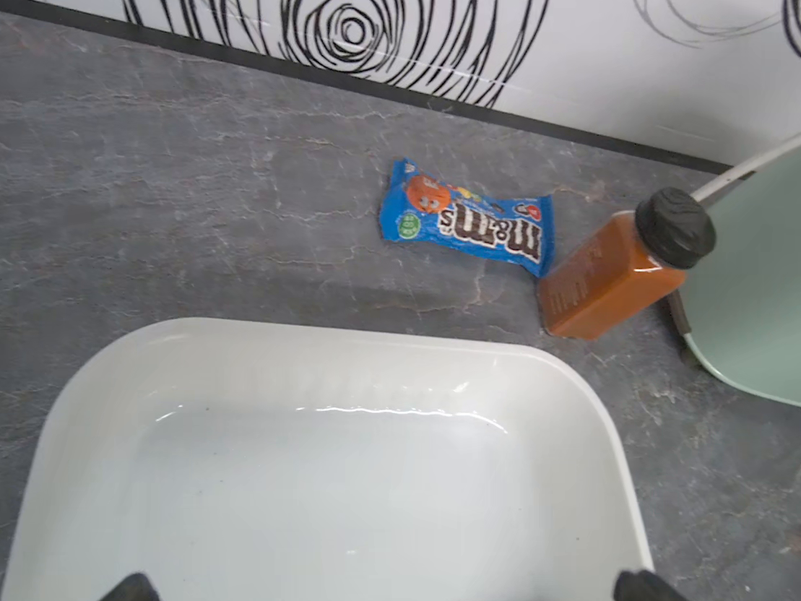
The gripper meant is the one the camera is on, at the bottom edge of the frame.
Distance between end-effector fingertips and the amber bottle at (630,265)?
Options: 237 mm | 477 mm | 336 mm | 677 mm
237 mm

